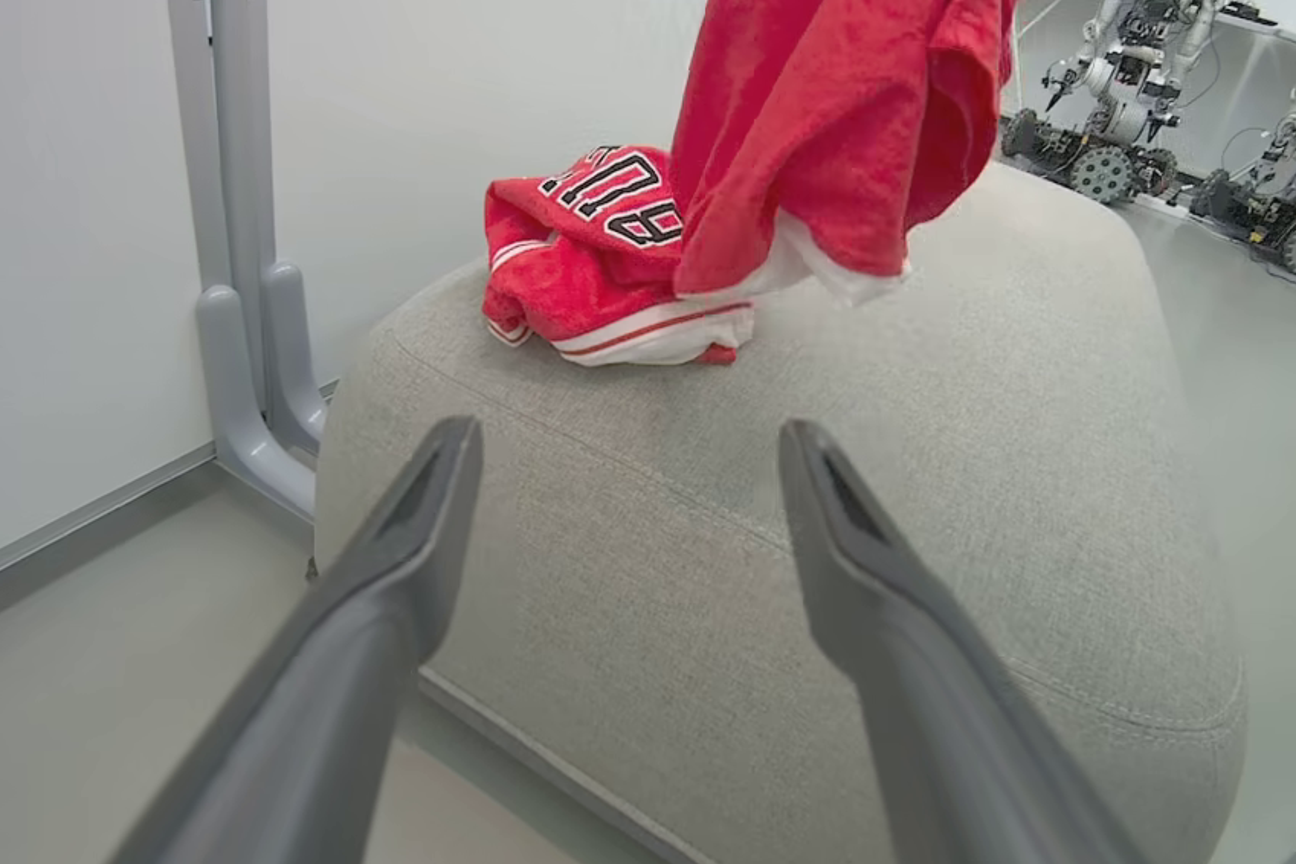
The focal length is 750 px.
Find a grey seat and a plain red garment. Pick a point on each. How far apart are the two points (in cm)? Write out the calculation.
Grey seat: at (631, 658), depth ≈ 40.2 cm
Plain red garment: at (583, 228), depth ≈ 41.0 cm
Difference in the image plane ≈ 23.6 cm
Depth difference = 41.0 − 40.2 = 0.8 cm
Total distance = √(difference in the image plane² + depth difference²) = √(23.6² + 0.8²) = 23.6 cm
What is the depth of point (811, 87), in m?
0.264
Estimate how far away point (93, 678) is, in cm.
57.3
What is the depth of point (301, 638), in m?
0.071
